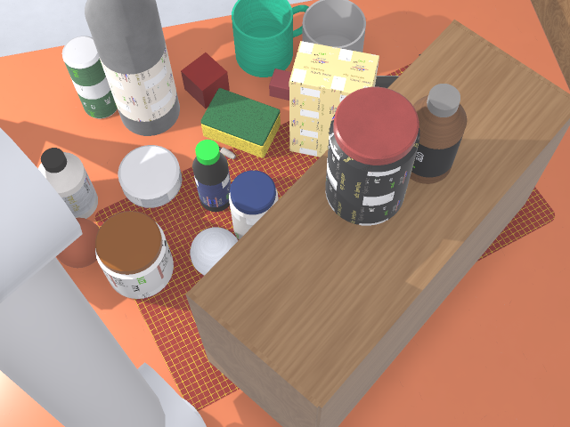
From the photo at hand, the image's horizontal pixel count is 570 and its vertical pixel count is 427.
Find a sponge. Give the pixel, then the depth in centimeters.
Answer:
(240, 122), 117.6 centimeters

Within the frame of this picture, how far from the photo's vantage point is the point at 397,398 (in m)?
1.049

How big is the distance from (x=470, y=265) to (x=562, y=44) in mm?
494

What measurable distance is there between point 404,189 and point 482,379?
1.150ft

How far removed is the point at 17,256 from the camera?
492 mm

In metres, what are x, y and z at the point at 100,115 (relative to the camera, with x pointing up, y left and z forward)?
(0.143, 0.268, 1.216)

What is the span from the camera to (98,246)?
1.035 m

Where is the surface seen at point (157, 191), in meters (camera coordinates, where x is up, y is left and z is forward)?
(0.030, 0.174, 1.137)

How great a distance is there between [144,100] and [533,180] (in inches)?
20.40

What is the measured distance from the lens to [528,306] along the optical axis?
3.605ft

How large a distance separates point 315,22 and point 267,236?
0.491 metres

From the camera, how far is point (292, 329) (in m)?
0.826

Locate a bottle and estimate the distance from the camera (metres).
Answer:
(438, 133), 0.809 metres

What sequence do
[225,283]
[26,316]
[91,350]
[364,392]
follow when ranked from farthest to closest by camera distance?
[364,392], [225,283], [91,350], [26,316]

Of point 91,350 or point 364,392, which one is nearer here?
point 91,350

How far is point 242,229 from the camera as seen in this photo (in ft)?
3.571

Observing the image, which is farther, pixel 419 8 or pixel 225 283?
pixel 419 8

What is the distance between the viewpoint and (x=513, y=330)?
3.560 ft

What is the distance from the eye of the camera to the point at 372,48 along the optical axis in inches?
50.32
